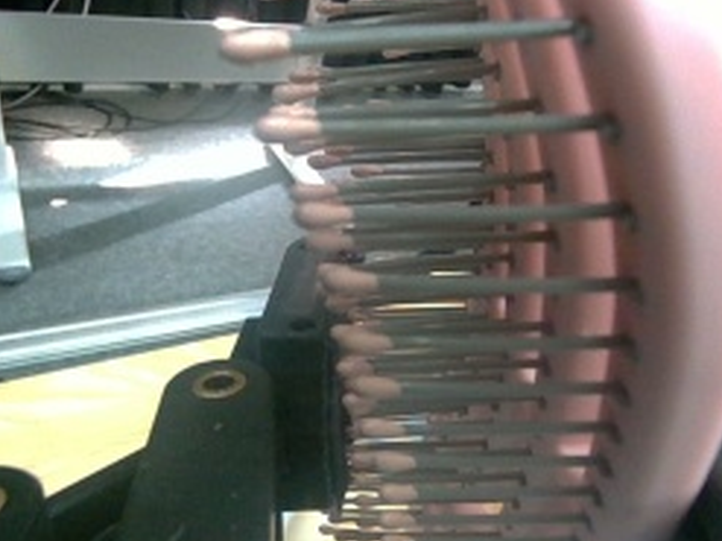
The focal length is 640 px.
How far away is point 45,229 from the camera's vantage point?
1.409m

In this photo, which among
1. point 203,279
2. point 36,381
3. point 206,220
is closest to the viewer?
point 36,381

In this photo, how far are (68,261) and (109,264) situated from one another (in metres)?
0.082

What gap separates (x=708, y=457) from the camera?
6.1 centimetres

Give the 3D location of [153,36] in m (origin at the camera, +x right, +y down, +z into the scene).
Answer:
(-0.476, -0.537, 1.459)

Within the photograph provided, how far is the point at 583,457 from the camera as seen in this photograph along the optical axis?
65mm

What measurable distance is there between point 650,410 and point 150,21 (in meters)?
1.574

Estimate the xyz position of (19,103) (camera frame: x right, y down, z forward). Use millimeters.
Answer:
(-964, -470, 1798)

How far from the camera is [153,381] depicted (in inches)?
14.82

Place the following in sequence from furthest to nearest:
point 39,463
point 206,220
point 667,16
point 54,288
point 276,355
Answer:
point 206,220, point 54,288, point 39,463, point 276,355, point 667,16

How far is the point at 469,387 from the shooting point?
6.6 centimetres

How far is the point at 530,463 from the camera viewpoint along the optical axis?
0.067 metres

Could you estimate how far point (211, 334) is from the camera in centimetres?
127.3

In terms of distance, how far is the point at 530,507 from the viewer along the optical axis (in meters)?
0.071

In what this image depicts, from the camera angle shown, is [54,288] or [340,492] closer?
[340,492]

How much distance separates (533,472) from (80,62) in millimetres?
1595

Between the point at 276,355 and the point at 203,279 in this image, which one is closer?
the point at 276,355

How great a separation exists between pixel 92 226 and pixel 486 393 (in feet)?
5.004

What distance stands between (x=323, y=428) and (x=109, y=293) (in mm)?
1313

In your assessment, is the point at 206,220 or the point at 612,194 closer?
the point at 612,194

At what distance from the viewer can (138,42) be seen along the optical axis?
1.453m

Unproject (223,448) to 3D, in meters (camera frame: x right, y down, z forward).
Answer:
(-0.014, 0.018, 0.065)
